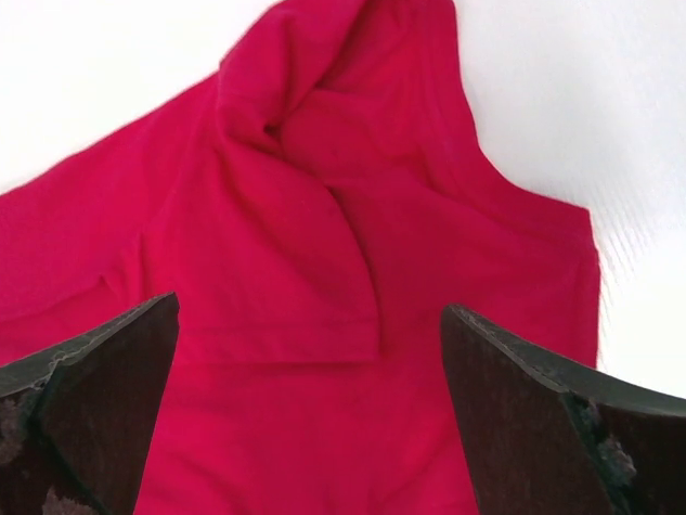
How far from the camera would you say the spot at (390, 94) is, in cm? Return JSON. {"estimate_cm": 26.2}
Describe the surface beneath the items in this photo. It is a plain white surface.
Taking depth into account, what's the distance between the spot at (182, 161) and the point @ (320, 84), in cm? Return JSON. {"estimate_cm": 10.2}
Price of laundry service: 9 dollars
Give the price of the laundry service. 9 dollars
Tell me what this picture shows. A red garment or piece of fabric lies partly folded on a white surface, with two dark gripper fingers in front of it.
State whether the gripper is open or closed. The gripper is open.
